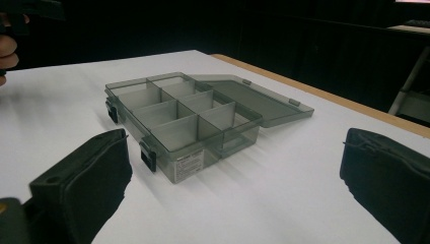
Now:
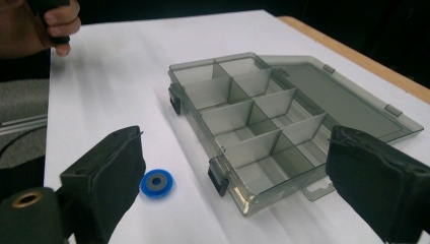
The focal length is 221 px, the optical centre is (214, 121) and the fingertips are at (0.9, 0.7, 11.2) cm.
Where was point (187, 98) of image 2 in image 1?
[121, 104]
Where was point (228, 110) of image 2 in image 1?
[156, 107]
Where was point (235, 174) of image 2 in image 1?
[159, 143]
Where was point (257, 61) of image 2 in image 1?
[184, 78]
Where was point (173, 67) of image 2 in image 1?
[110, 86]
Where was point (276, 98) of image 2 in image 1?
[197, 97]
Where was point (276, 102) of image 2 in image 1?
[199, 101]
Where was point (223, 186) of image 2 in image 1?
[151, 159]
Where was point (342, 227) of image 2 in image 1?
[255, 178]
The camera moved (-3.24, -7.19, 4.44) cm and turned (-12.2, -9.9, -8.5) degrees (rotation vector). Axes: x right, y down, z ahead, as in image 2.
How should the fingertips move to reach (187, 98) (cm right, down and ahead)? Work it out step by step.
Same point in image 1: (121, 104)
Lens distortion: small
Corrected for the turn = (121, 104) rotated by (12.2, 9.9, 8.5) degrees = (167, 47)
Shift in y = 47 - 98 = -51 px
Pixels from centre = 47 - 121 = -74 px
Depth = (focal length * move down - pixels from centre * move ahead) / shift = (221 * (-7.19) - (-74) * 4.44) / (-51) = (-1588.99 - (-328.56)) / (-51) = -1260.43 / (-51) = 24.7 cm
Right of the camera = (x - centre x) * depth / focal length = (187 - 214) * 24.7 / 221 = -3.0 cm
Down from the camera = (y - centre y) * depth / focal length = (98 - 121) * 24.7 / 221 = -2.6 cm
From the fingertips = (right, down, depth) - fingertips = (-3.0, -2.6, 24.7) - (0.9, 0.7, 11.2) = (-3.9, -3.3, 13.5) cm
Would closing now pinch that exact spot? no
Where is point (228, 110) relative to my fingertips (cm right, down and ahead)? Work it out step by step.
Same point in image 1: (156, 107)
Lens distortion: small
Corrected for the turn = (156, 107) rotated by (12.2, 9.9, 8.5) degrees = (200, 54)
Shift in y = 54 - 110 = -56 px
Pixels from centre = 54 - 121 = -67 px
Depth = (focal length * move down - pixels from centre * move ahead) / shift = (221 * (-7.19) - (-67) * 4.44) / (-56) = (-1588.99 - (-297.48)) / (-56) = -1291.51 / (-56) = 23.1 cm
Right of the camera = (x - centre x) * depth / focal length = (228 - 214) * 23.1 / 221 = 1.5 cm
Down from the camera = (y - centre y) * depth / focal length = (110 - 121) * 23.1 / 221 = -1.1 cm
From the fingertips = (right, down, depth) - fingertips = (1.5, -1.1, 23.1) - (0.9, 0.7, 11.2) = (0.6, -1.8, 11.9) cm
Would closing now pinch that exact spot? no
